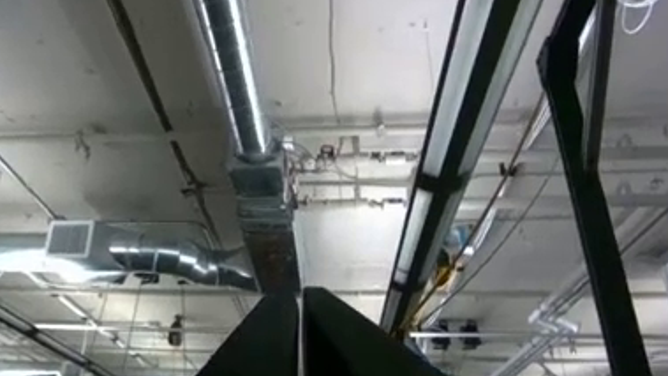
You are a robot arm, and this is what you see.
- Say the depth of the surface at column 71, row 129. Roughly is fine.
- 2.6 metres.
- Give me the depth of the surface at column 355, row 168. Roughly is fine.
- 2.9 metres.
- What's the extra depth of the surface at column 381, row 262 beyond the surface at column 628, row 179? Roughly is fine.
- 0.6 metres.
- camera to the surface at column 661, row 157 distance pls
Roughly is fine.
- 2.9 metres.
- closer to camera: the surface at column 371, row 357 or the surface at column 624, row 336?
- The surface at column 371, row 357.
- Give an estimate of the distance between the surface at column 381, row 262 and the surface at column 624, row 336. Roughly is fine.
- 2.9 metres.
